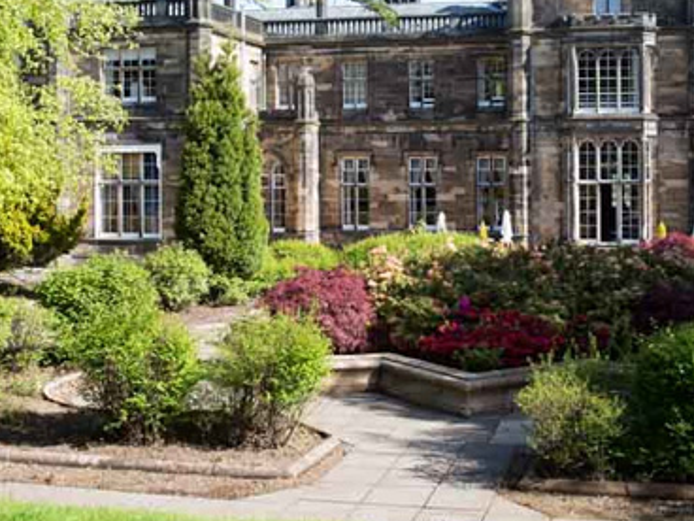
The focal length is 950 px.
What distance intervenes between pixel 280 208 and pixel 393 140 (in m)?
4.72

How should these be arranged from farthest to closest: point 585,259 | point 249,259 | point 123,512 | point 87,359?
1. point 249,259
2. point 585,259
3. point 87,359
4. point 123,512

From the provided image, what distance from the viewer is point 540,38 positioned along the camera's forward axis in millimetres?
31033

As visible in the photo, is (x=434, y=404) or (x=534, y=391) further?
(x=434, y=404)

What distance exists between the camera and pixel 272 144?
3412 centimetres

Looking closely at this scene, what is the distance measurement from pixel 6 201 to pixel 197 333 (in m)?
4.46

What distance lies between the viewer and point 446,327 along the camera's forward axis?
462 inches

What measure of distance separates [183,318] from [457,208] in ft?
53.6

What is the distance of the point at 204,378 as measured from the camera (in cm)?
891

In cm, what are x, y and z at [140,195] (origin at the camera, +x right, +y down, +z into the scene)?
(-718, -236, 3405)

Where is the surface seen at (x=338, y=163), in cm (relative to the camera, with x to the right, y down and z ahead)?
(-26, -351, 3398)

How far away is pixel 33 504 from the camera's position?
22.5 feet

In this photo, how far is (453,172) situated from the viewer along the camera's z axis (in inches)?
1296

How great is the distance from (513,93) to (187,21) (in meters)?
11.3

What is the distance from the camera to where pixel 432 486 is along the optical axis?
7.72 metres

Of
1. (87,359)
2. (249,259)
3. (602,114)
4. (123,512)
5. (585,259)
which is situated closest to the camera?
(123,512)

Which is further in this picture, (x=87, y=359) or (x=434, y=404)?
(x=434, y=404)

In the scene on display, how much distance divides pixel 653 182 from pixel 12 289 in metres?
19.7

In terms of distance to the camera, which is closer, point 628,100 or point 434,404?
point 434,404

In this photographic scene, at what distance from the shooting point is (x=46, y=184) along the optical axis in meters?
17.5

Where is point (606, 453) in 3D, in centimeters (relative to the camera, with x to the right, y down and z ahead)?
(202, 149, 746)

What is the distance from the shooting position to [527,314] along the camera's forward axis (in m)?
11.8

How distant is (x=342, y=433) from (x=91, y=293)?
4.90m
